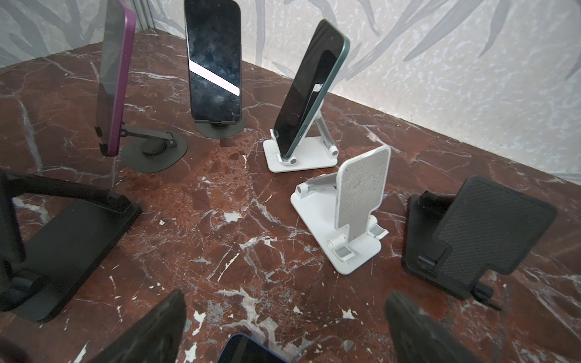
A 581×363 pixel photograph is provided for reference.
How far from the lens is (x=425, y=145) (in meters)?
0.388

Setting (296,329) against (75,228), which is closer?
(296,329)

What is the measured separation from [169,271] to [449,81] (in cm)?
54.9

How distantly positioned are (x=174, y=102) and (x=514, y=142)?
0.666 m

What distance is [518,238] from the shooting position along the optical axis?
178mm

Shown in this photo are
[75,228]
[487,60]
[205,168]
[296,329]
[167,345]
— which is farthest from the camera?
[487,60]

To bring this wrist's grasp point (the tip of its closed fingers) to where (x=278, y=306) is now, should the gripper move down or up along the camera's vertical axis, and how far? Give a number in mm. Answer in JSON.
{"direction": "down", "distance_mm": 60}

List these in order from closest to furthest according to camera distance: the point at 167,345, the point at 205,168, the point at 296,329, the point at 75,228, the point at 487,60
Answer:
the point at 167,345
the point at 296,329
the point at 75,228
the point at 205,168
the point at 487,60

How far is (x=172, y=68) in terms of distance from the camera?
0.458 meters

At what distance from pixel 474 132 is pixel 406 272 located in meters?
0.380

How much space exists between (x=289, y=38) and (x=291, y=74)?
0.239ft

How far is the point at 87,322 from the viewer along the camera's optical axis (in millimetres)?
173

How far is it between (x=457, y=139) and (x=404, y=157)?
0.197 meters

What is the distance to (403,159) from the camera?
35.5 centimetres

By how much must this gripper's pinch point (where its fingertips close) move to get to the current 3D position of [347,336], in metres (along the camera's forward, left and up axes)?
(0.092, -0.058, -0.081)

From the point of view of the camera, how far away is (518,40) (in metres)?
0.330

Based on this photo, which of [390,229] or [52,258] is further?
[390,229]

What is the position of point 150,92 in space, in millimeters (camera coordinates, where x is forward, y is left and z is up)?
(392, 256, 162)

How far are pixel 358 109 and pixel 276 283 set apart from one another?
0.377 m

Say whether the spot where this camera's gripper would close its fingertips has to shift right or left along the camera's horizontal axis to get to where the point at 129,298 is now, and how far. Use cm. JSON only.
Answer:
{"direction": "left", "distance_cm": 14.2}

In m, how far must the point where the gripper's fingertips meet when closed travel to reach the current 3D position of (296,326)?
0.118

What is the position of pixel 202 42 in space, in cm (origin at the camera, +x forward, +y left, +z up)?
(27.3, 10.9, 17.5)

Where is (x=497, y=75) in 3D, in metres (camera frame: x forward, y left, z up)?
(0.364, -0.381, 0.179)

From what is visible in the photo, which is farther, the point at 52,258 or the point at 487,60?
the point at 487,60

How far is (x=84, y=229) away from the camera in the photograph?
21.3cm

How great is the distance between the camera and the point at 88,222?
0.712 ft

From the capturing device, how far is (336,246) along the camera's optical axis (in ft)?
0.688
